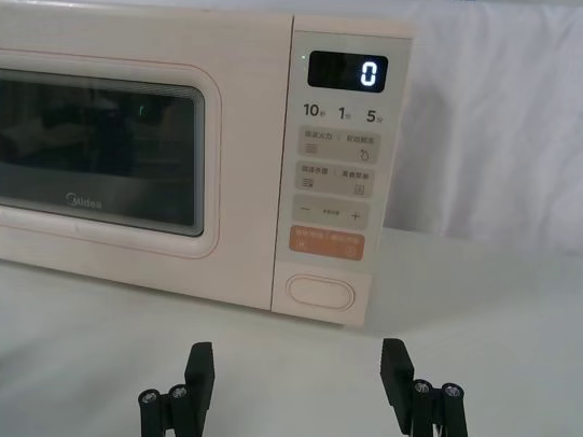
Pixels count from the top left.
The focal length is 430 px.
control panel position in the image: (337, 167)
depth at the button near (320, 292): 14.0 inches
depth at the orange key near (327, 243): 13.3 inches
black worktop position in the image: no black worktop in this image
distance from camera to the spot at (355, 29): 10.9 inches
